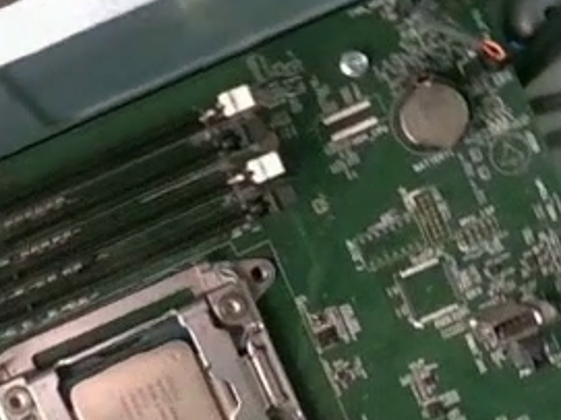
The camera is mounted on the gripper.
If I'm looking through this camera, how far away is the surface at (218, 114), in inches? The depth is 9 in.
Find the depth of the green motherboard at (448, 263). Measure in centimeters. Estimated at 26 cm.
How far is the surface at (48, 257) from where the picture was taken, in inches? It's 9 in away.
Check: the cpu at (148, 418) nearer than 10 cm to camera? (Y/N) N
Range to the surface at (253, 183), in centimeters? 24 cm.
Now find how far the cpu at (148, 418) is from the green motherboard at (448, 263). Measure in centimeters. It's about 10 cm.
